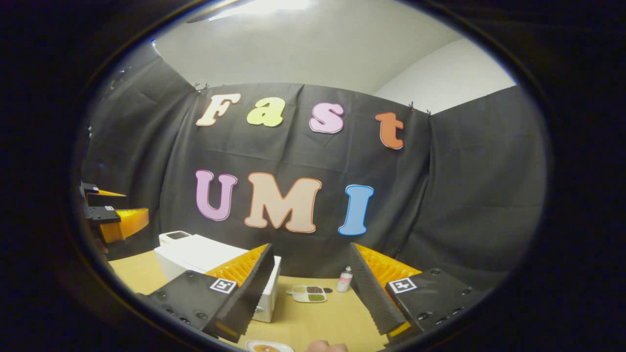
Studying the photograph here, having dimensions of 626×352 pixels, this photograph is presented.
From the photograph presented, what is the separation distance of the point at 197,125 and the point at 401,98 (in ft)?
6.436

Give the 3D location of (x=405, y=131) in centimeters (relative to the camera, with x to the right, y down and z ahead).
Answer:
(59.8, -35.4, 84.8)

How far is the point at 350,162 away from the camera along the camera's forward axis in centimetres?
81.6

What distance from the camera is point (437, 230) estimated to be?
0.616 metres

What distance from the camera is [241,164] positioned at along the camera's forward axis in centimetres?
74.8

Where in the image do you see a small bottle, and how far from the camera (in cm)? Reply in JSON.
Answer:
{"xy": [345, 279], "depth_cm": 60.7}

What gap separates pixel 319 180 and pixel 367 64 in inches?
76.17

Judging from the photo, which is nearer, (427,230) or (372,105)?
(427,230)

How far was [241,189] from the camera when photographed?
2.416 feet

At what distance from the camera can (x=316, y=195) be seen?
31.20 inches

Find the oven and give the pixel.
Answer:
(196, 254)

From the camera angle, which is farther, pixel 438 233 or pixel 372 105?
pixel 372 105

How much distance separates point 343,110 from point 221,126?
2.410 feet

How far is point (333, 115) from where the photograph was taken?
84.7 cm

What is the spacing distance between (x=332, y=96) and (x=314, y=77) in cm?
146.6

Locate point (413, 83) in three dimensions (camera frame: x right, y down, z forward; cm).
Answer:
(109.6, -120.0, 114.6)

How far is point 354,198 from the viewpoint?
31.80 inches

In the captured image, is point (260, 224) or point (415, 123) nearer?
point (260, 224)

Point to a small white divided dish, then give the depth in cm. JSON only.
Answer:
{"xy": [309, 293], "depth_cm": 56.9}

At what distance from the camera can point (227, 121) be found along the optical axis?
0.756 meters
